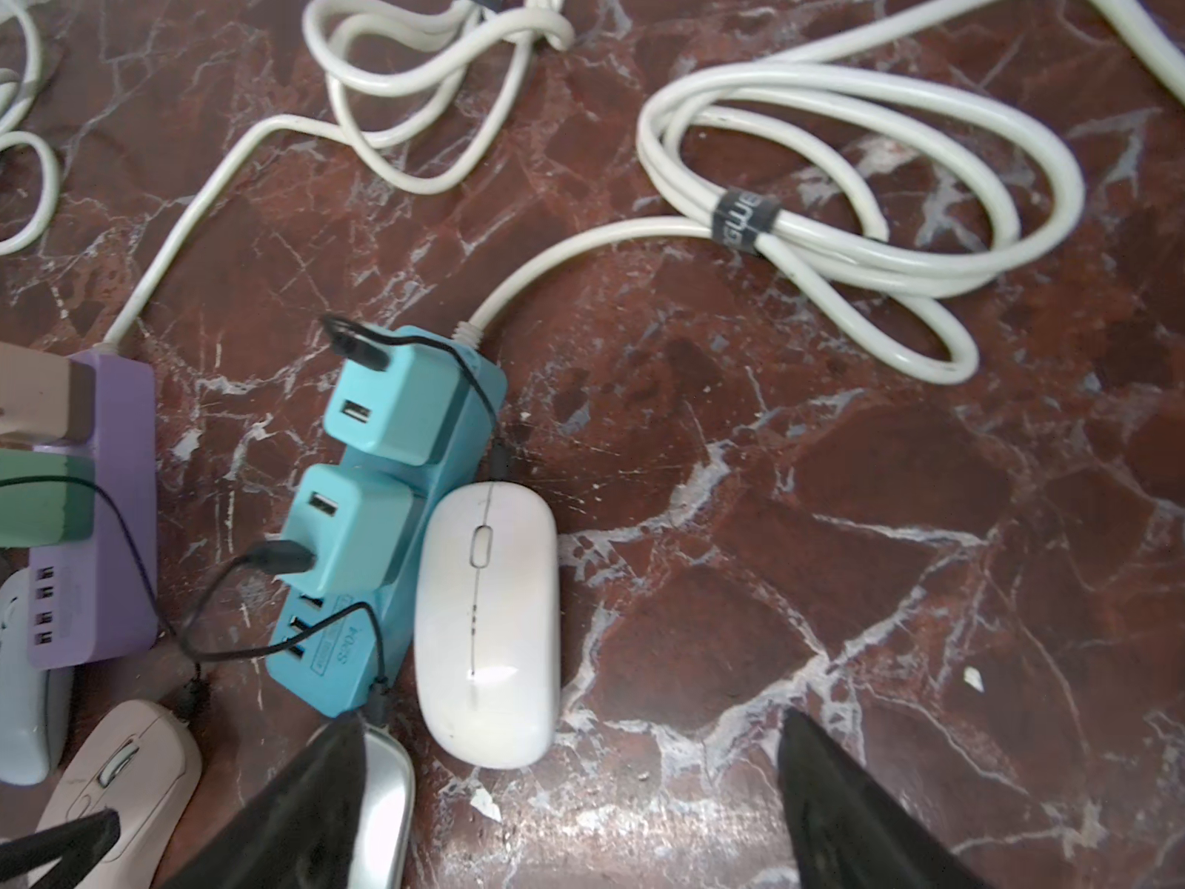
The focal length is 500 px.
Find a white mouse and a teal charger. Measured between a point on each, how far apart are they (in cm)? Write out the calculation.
White mouse: at (489, 624), depth ≈ 19.5 cm
Teal charger: at (349, 524), depth ≈ 17.4 cm
Difference in the image plane ≈ 6.0 cm
Depth difference = 19.5 − 17.4 = 2.1 cm
Distance = √(difference in the image plane² + depth difference²) = √(6.0² + 2.1²) = 6.4 cm
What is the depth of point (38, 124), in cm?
37.2
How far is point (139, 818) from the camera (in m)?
0.24
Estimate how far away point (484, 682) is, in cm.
19.3
